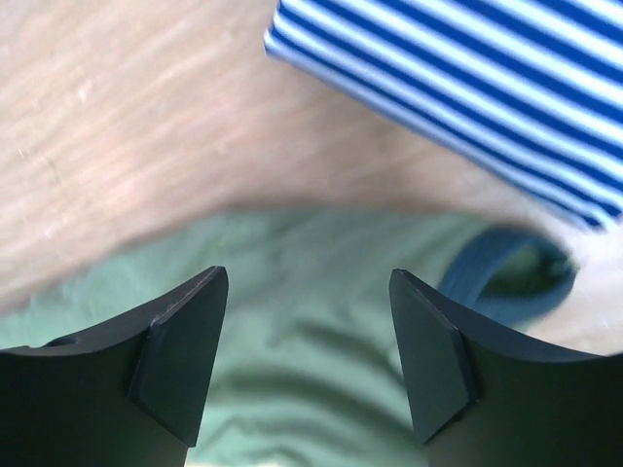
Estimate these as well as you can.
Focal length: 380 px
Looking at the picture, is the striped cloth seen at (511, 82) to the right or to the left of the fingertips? Right.
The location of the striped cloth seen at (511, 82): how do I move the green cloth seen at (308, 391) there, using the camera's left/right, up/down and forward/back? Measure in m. 0.070 meters to the right, 0.150 meters up, 0.112 meters back.
